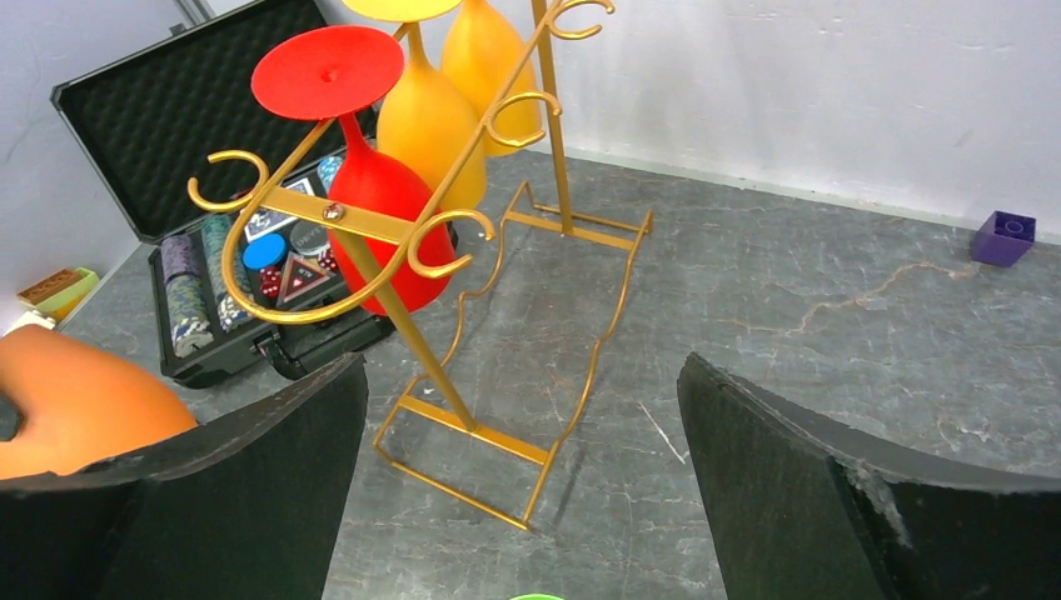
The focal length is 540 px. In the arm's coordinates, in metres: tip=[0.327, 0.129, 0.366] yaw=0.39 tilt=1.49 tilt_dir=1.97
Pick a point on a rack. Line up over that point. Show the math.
Rack: at (355, 224)
Where the gripper would land: (594, 566)
Error right in the image ≈ -0.074 m
Error up in the image ≈ 0.082 m
Image right, in the arm's axes = (cos(yaw), sin(yaw)) = (cos(0.39), sin(0.39)) = (0.925, 0.380)
Image up, in the arm's axes = (-sin(yaw), cos(yaw)) = (-0.380, 0.925)
Move = error right · image right + error up · image up = -0.074 · (0.925, 0.380) + 0.082 · (-0.380, 0.925) = (-0.100, 0.048) m
Goal = tip + move = (0.327, 0.129) + (-0.100, 0.048) = (0.227, 0.177) m
Length of the move = √((-0.100)² + 0.048²) = 0.111 m
Lined up to begin with (within 0.02 m)? 0.111 ≥ 0.02, so no
